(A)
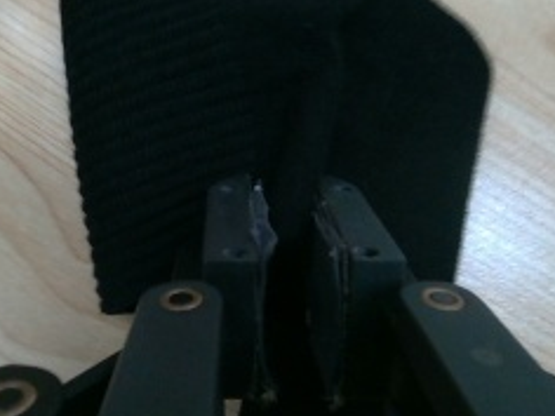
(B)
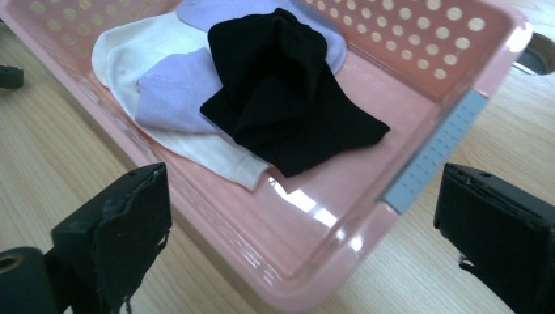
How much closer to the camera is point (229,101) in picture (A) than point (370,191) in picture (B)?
112 mm
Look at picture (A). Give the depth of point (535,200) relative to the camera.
about 130 mm
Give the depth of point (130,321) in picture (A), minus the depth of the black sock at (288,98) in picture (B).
-90 mm
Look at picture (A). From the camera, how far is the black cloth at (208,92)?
about 97 mm
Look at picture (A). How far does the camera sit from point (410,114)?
about 107 mm
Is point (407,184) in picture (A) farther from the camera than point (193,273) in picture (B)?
no
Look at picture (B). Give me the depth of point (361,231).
about 123 mm
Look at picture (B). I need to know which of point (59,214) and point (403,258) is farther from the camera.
point (59,214)
